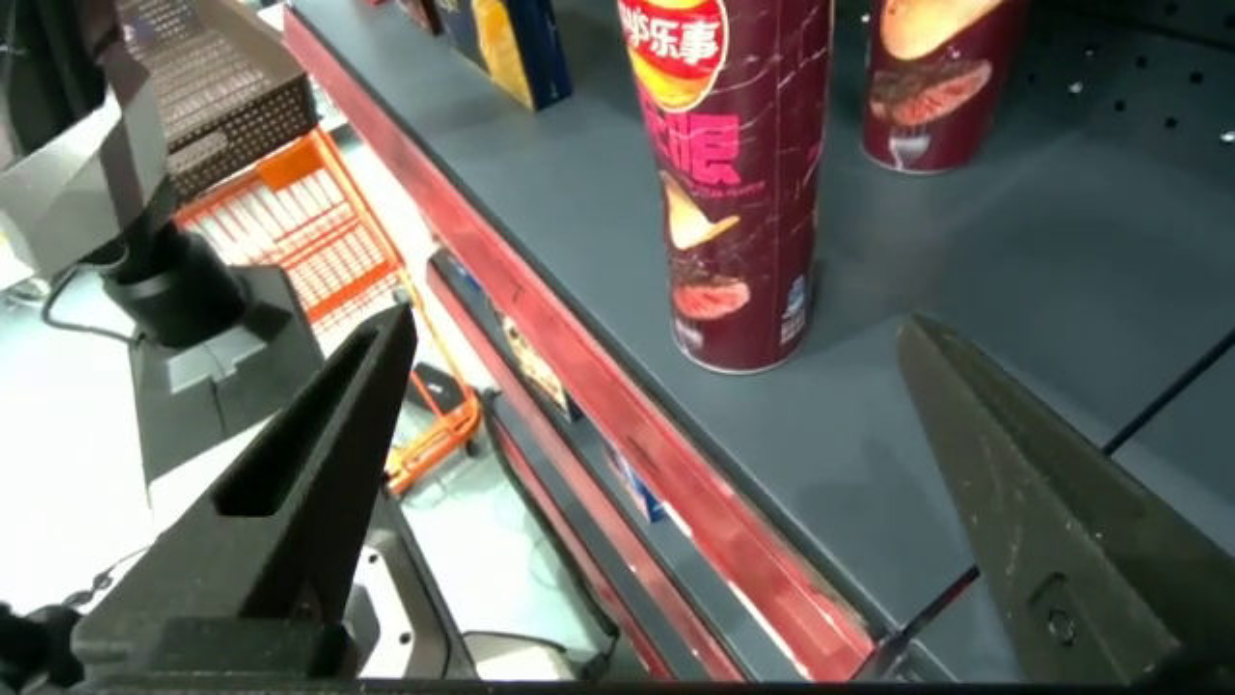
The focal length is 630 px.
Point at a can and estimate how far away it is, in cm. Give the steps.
Pixel: (946, 41)
Opposite edges: (869, 79), (1001, 89)
Apparent size = sqrt((1001 - 869)^2 + (89 - 79)^2) = 132 px
True size ≈ 6.8 cm
Distance = focal length * true size / apparent size = 630 * 6.8 / 132 = 32.5 cm
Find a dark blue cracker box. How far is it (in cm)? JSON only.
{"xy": [498, 29], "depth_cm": 46.7}
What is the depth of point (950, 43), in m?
0.315
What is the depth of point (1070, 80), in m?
0.371
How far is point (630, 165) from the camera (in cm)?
42.5
